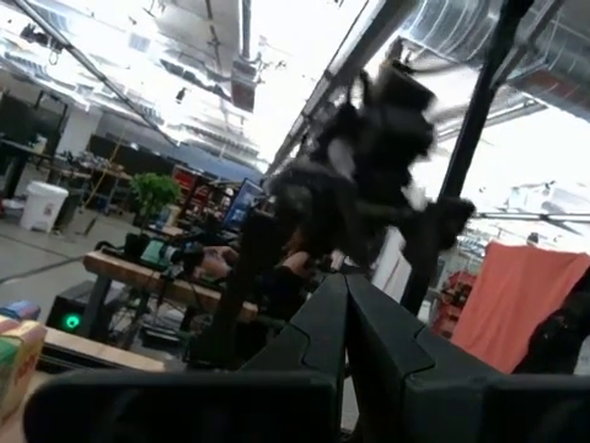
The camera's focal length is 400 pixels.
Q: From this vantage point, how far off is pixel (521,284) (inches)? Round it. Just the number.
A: 123
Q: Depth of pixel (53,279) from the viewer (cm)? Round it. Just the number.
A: 368
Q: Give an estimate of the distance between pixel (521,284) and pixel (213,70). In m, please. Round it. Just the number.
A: 4.20
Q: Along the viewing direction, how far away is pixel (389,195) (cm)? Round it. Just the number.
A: 36
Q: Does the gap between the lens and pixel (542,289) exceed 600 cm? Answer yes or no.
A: no
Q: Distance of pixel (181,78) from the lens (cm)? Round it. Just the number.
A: 520
